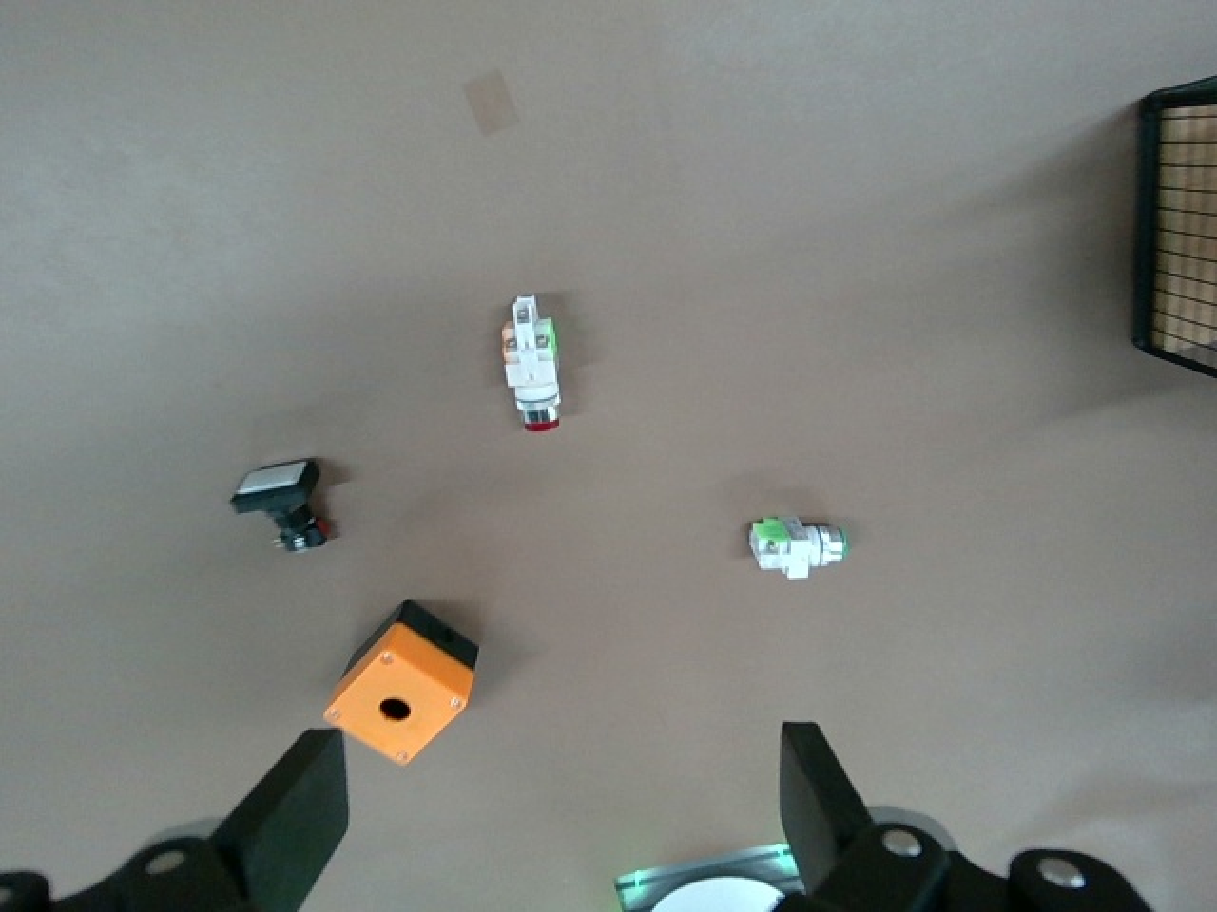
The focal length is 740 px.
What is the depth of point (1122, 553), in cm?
55.4
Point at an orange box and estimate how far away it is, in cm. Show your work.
Location: (407, 683)
Endpoints: (367, 743), (447, 627)
Apparent span = sqrt((447 - 367)**2 + (743 - 627)**2) = 141 px
Actual span ~ 9.7 cm
Depth = focal length * actual span / apparent span = 740 * 9.7 / 141 = 50.9 cm
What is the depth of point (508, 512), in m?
0.526
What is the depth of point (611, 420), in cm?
50.1
